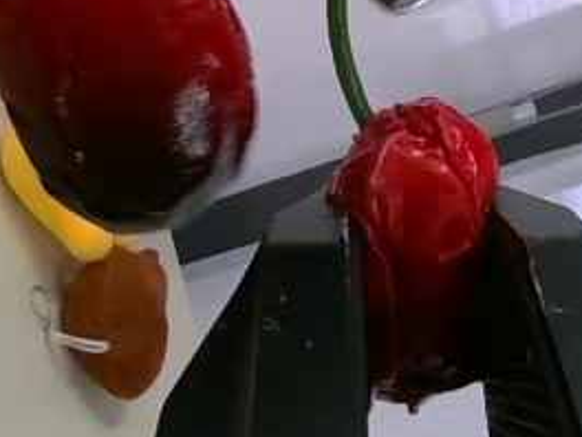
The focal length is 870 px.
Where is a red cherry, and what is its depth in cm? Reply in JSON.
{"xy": [115, 36], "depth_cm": 8.2}
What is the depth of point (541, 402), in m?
0.067
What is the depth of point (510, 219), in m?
0.084
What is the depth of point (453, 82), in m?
0.812
